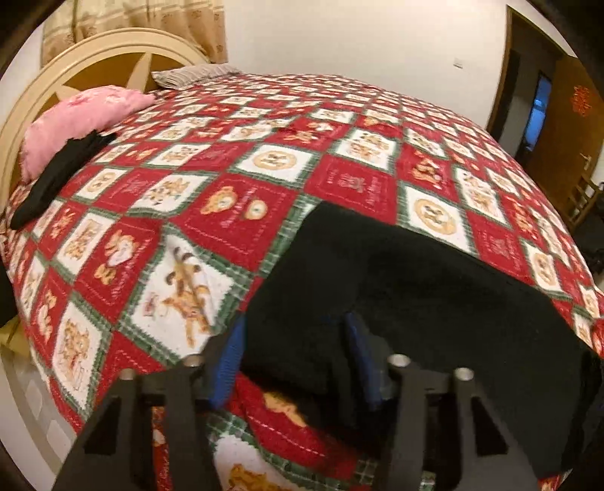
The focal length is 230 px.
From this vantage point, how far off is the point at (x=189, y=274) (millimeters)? 149 mm.
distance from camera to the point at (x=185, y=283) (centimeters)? 14.9 cm.
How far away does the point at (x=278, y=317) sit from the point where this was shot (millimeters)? 116 mm.
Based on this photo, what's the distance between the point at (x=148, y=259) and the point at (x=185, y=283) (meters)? 0.047 m.
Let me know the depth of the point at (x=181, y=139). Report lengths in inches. 13.5 in.
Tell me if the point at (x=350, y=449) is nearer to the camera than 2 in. No.
